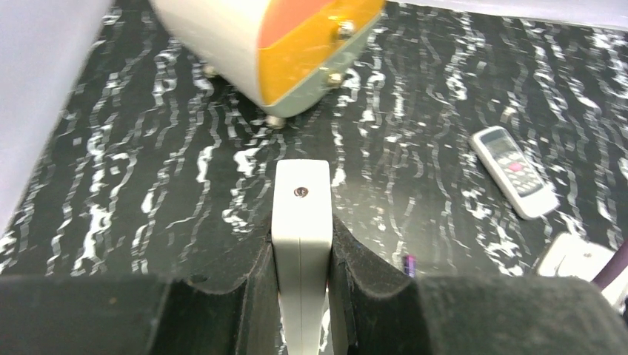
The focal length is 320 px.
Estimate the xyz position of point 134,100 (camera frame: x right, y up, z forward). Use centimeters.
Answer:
(-24.4, 11.2, 44.5)

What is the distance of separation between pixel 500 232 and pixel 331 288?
1.272 feet

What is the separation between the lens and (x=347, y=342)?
7.0 centimetres

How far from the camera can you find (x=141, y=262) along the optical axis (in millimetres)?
365

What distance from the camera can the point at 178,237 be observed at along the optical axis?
1.242 ft

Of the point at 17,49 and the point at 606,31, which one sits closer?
the point at 17,49

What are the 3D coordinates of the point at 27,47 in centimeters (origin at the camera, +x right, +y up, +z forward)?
(-34.7, 16.4, 39.0)

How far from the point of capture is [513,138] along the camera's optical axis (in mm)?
472

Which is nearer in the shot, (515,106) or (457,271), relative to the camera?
(457,271)

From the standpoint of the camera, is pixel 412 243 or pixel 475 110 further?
pixel 475 110

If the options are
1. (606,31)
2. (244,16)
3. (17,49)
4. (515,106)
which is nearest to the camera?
(244,16)

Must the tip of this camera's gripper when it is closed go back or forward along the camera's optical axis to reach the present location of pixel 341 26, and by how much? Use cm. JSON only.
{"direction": "forward", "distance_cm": 18.7}

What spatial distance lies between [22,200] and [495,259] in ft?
1.916

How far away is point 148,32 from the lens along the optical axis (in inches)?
19.45

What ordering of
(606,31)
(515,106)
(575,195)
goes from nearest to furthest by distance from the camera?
(575,195)
(515,106)
(606,31)

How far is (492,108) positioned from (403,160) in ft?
0.597

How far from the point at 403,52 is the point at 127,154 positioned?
44.3cm

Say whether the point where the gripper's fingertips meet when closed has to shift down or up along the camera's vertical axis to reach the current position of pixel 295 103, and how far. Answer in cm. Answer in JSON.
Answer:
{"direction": "up", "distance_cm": 11.2}

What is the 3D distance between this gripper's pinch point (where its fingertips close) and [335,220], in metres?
0.022

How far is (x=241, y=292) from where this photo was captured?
0.203 feet

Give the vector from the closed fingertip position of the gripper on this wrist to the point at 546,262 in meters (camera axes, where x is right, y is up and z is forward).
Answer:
(0.176, -0.042, 0.081)

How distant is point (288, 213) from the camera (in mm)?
106

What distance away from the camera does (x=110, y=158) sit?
410mm

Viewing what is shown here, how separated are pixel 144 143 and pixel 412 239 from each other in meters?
0.369

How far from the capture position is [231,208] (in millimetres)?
397

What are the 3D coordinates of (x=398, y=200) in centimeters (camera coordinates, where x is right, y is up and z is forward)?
(11.9, -2.5, 42.0)

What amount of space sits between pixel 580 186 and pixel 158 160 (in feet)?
1.917
